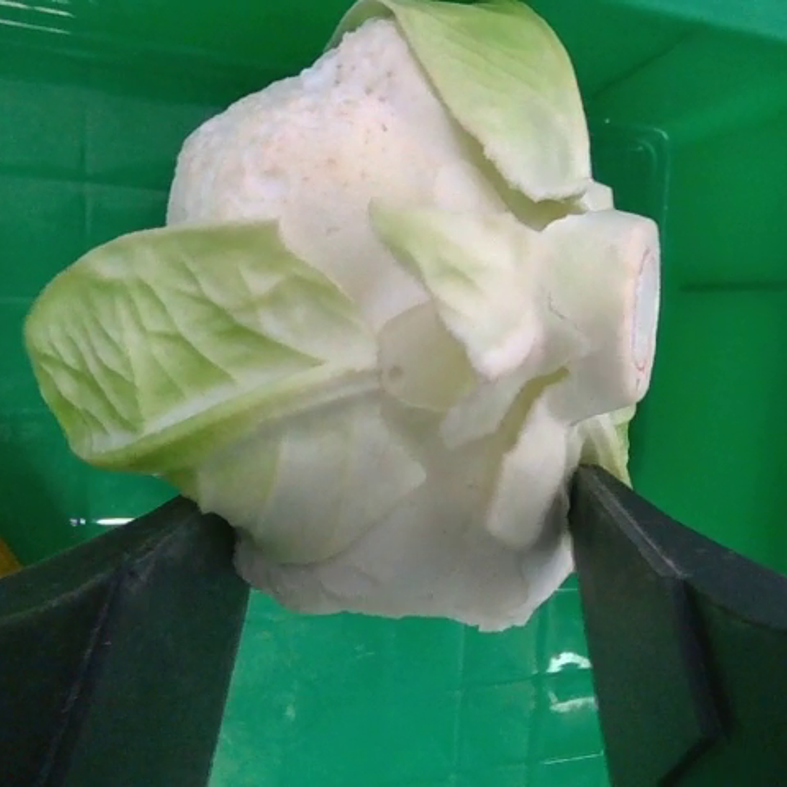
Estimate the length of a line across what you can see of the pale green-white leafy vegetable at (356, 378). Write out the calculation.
Real size ≈ 8.3 cm
Edge pixels: (226, 517), (586, 136)
Apparent size = √((586 - 226)² + (517 - 136)²) = 524 px
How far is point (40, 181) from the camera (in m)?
0.16
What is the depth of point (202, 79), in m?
0.17
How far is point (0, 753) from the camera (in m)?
0.06
